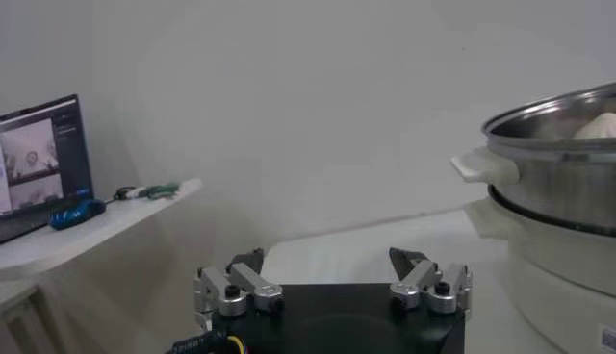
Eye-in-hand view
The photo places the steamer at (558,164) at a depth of 23.9 centimeters.
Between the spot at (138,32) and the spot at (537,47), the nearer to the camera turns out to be the spot at (537,47).
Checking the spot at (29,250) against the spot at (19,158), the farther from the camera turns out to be the spot at (19,158).
